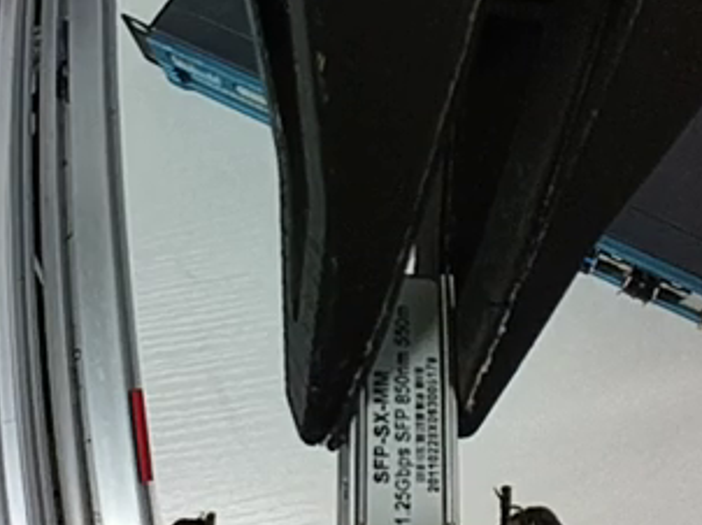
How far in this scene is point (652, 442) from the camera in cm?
32.3

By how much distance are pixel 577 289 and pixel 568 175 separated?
27.8cm

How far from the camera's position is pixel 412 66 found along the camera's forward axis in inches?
2.75

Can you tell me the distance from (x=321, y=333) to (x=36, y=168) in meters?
0.346

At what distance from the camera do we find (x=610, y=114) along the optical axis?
0.253 ft

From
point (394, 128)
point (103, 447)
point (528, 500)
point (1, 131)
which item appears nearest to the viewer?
point (394, 128)

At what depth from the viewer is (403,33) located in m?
0.068

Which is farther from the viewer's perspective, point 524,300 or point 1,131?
point 1,131

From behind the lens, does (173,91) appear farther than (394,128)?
Yes

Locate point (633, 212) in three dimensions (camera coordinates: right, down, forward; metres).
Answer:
(0.115, -0.018, 0.311)

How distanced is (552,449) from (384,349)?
254 millimetres

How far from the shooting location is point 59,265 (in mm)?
373

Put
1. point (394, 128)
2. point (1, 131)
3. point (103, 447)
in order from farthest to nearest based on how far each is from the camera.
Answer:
1. point (1, 131)
2. point (103, 447)
3. point (394, 128)

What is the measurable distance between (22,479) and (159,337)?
9.3 centimetres

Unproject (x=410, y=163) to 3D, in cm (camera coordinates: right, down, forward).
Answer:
(0.6, -0.9, 7.5)

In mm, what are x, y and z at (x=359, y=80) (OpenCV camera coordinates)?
(1, -16, 70)

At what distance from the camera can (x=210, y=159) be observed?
1.262 ft

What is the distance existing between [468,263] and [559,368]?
258 mm

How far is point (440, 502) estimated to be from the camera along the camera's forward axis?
3.63 inches

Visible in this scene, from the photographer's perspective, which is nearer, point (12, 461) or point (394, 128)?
point (394, 128)

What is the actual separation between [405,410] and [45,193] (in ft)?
1.100

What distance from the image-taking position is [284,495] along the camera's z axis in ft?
1.089

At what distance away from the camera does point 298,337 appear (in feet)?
0.307
